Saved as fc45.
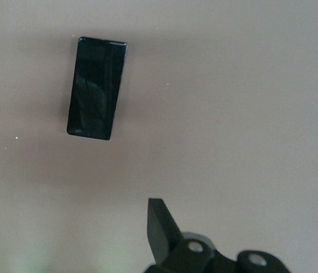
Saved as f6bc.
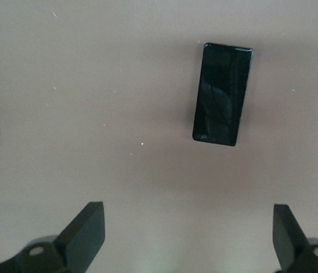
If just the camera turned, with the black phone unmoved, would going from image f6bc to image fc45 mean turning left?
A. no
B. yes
A. no
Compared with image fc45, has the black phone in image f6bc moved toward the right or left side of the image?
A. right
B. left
A. right
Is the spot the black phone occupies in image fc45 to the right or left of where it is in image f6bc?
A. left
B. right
A. left
